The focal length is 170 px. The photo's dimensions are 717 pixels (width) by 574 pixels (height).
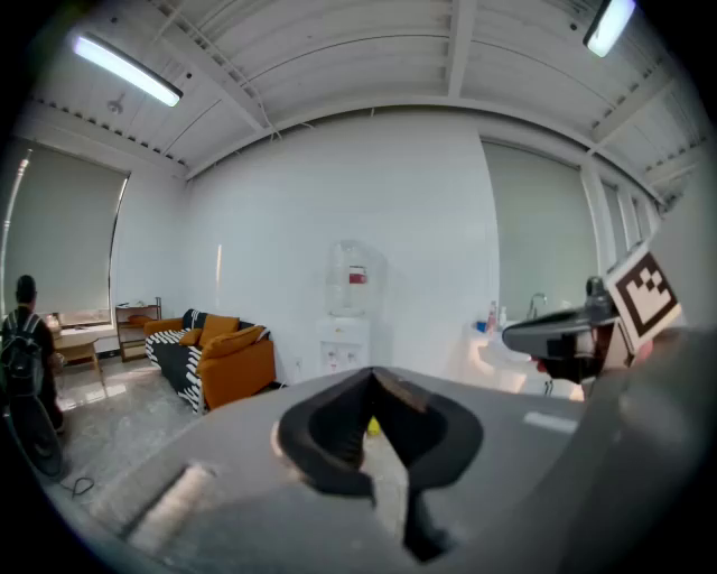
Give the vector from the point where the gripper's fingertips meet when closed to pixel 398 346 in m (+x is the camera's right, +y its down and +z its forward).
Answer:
(0.260, 0.452, 1.198)

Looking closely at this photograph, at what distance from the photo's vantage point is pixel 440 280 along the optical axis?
1.26 meters

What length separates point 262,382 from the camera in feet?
4.53

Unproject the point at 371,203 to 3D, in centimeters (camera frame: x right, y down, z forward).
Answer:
(5.5, -71.0, 139.5)

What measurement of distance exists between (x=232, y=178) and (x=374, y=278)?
2.60 metres

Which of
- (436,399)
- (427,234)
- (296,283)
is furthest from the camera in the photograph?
(296,283)

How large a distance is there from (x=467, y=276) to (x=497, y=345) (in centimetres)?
60.8

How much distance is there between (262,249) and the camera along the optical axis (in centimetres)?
164.3

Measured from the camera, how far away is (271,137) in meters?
1.72

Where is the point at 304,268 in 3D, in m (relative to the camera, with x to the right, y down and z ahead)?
(-0.564, -0.149, 1.511)

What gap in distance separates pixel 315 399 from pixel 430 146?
1955 mm

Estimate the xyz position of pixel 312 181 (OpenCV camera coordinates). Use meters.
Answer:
(-0.549, -1.072, 1.550)

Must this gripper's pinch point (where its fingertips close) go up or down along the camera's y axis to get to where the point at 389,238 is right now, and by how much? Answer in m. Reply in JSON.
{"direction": "up", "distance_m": 0.434}

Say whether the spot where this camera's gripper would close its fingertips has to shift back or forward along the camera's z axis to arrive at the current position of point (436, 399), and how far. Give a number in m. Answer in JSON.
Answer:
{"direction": "back", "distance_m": 0.046}

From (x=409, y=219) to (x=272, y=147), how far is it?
2113mm

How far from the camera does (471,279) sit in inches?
47.79

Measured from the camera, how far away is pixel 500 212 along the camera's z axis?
1.18 m

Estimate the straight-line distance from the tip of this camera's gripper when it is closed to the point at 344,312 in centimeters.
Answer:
104.8

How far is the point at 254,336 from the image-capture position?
1.42m

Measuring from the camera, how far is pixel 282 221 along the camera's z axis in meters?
1.60

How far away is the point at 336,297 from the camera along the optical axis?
112.1 cm

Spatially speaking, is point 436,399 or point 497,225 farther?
point 497,225

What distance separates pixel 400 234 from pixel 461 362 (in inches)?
45.74

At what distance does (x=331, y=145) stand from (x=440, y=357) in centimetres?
235.1

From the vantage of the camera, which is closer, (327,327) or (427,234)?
(327,327)

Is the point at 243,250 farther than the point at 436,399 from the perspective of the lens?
Yes

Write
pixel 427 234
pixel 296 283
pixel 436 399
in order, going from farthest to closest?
pixel 296 283, pixel 427 234, pixel 436 399
